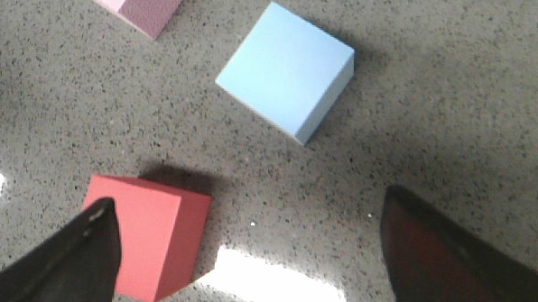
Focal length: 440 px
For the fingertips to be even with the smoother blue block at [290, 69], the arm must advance 15cm.
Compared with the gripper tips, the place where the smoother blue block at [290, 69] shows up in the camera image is higher.
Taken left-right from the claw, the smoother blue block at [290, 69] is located 2cm right.
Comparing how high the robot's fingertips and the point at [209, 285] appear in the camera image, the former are higher.
